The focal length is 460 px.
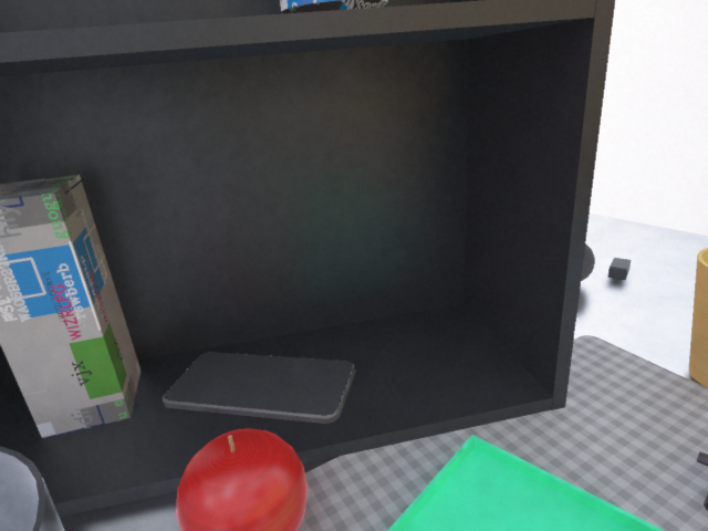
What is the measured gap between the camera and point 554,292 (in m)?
0.352

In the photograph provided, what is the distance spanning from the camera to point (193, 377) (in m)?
0.429

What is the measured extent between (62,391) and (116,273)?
0.117 m

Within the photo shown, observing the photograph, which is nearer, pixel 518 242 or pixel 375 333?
pixel 518 242

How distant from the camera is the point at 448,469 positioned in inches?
12.68

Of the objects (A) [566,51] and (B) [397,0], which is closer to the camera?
(A) [566,51]

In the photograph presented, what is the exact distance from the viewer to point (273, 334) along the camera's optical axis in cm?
50.0

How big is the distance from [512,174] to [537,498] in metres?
0.243

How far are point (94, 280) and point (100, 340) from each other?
0.156 feet

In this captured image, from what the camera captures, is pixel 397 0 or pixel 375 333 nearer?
pixel 397 0

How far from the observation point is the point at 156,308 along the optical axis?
0.462 m

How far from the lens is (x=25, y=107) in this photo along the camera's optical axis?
1.238ft

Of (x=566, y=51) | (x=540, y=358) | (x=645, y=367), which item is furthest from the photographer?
(x=645, y=367)

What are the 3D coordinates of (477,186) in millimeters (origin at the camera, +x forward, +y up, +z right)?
(455, 78, 121)

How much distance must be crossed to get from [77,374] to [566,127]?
40.7 cm

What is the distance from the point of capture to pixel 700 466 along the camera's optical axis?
321 millimetres

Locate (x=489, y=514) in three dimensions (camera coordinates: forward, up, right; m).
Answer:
(0.296, -0.159, 0.086)

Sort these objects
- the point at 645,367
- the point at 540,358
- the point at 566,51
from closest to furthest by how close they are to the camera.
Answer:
the point at 566,51 → the point at 540,358 → the point at 645,367

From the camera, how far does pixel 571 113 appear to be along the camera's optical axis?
302 mm

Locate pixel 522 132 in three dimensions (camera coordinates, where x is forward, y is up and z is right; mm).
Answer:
(362, 104, 131)

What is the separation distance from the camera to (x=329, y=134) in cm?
43.3

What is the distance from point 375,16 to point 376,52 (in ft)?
0.585

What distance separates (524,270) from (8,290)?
396mm
